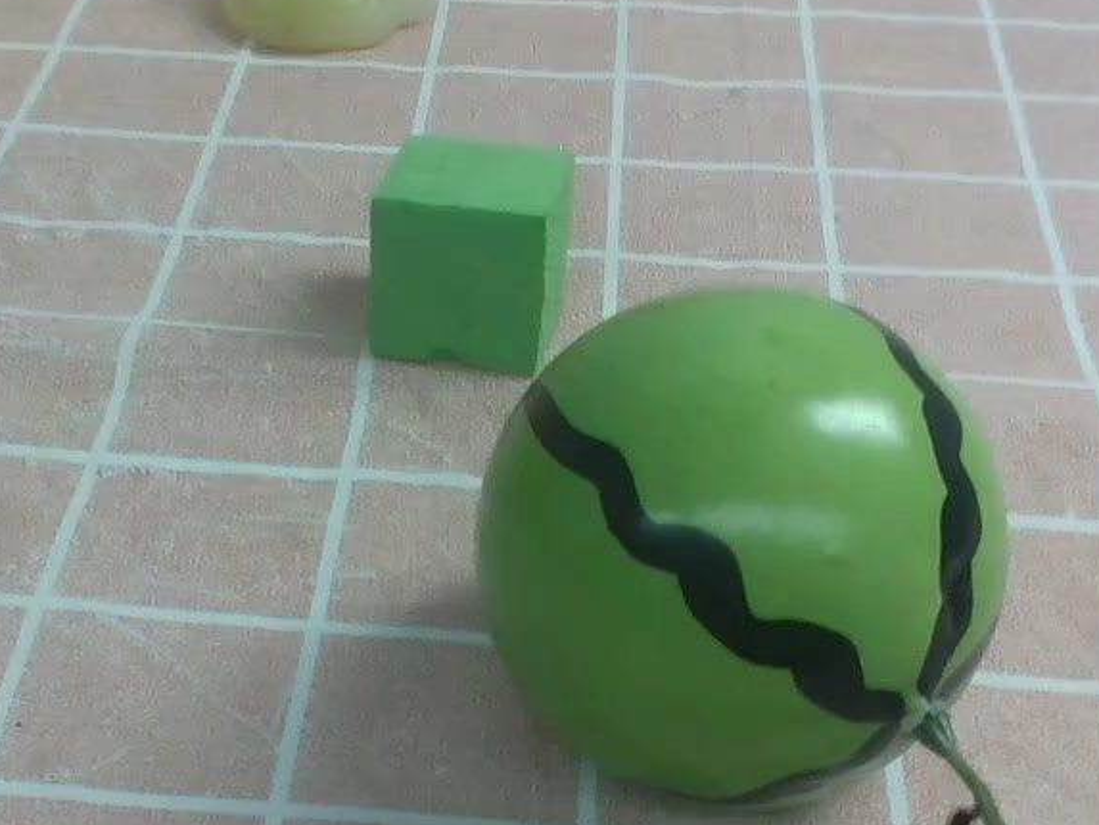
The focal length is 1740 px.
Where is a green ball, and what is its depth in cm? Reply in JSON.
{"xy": [743, 534], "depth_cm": 22.8}
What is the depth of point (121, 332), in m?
0.366
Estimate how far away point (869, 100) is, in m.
0.440
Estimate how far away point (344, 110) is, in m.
0.437
